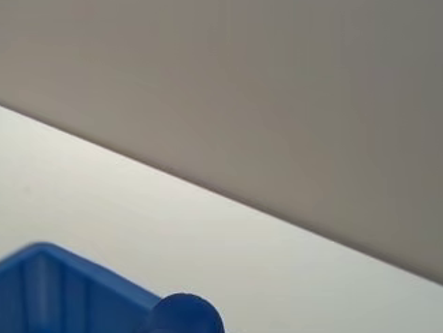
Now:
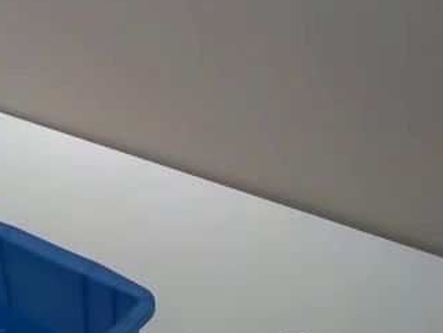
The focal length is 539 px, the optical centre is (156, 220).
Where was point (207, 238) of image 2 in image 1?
[287, 282]
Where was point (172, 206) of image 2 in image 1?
[247, 244]
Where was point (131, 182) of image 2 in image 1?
[202, 214]
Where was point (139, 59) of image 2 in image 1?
[219, 88]
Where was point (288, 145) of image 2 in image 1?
[375, 189]
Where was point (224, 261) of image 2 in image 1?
[307, 309]
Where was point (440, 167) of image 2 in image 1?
out of view
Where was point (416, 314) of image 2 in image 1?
out of view
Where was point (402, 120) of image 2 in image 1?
out of view
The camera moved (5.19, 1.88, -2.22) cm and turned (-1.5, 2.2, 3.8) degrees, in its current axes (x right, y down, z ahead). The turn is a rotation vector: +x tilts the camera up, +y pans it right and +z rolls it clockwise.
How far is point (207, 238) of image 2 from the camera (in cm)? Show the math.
In image 1: (287, 282)
Lens distortion: small
With the camera's turn undone = (287, 282) rotated by (1.5, -2.2, -3.8) degrees = (268, 259)
Disparity in x = 268 - 207 = 61 px
Pixels from centre = 268 - 156 = 112 px
Depth = (focal length · move right - pixels from centre · move ahead) / disparity = (539 · 5.19 - 112 · (-2.22)) / 61 = (2797.41 - (-248.64)) / 61 = 3046.05 / 61 = 49.9 cm
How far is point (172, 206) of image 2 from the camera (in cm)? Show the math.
In image 1: (247, 244)
Lens distortion: small
With the camera's turn undone = (247, 244) rotated by (1.5, -2.2, -3.8) degrees = (227, 224)
Disparity in x = 227 - 172 = 55 px
Pixels from centre = 227 - 156 = 71 px
Depth = (focal length · move right - pixels from centre · move ahead) / disparity = (539 · 5.19 - 71 · (-2.22)) / 55 = (2797.41 - (-157.62)) / 55 = 2955.03 / 55 = 53.7 cm
